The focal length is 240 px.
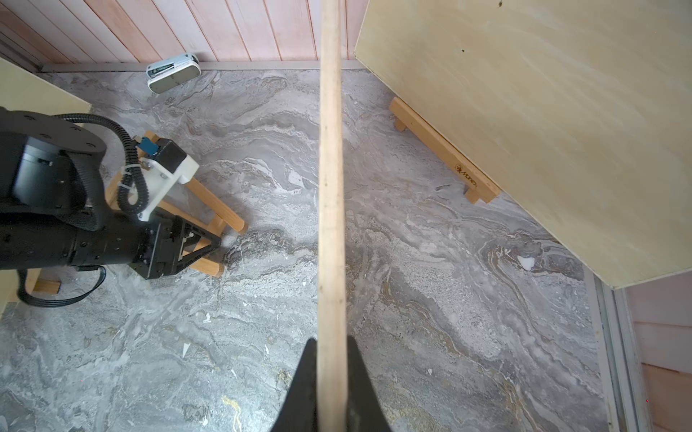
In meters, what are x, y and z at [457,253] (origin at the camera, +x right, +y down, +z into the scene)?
(0.182, 0.056, 0.352)

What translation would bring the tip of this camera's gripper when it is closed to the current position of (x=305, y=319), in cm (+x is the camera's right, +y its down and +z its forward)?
(-3.9, 9.3, 25.6)

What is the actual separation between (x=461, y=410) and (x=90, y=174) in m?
0.461

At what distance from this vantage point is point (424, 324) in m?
0.332

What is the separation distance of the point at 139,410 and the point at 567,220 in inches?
23.65

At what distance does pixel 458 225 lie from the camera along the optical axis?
36.2 centimetres

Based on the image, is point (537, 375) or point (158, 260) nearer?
point (158, 260)

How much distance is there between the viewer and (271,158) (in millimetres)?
434

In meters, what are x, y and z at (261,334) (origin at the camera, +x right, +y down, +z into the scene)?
(-0.103, 0.165, 0.353)

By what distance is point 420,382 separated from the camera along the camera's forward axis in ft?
1.032

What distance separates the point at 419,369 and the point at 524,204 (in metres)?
0.238

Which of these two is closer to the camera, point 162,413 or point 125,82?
point 162,413

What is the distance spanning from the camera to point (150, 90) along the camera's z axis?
517 millimetres

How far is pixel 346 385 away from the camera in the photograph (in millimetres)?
69

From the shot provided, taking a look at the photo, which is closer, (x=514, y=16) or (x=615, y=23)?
(x=615, y=23)

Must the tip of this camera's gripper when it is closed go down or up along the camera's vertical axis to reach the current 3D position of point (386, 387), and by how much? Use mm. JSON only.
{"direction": "down", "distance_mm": 163}

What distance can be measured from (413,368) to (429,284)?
105mm

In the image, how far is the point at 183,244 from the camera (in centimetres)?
30.2

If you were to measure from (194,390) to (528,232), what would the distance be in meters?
0.521

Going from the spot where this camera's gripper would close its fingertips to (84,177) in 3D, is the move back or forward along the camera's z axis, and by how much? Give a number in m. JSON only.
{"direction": "forward", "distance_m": 0.108}

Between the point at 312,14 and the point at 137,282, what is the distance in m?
0.514

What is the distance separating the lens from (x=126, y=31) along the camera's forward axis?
0.483m

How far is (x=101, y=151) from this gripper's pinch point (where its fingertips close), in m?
0.250

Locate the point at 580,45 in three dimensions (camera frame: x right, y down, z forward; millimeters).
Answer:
(218, -137, 211)

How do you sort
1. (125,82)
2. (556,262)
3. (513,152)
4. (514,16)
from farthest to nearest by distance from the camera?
1. (125,82)
2. (556,262)
3. (513,152)
4. (514,16)

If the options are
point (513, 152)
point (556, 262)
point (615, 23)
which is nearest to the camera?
point (615, 23)

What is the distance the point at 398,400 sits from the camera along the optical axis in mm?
312
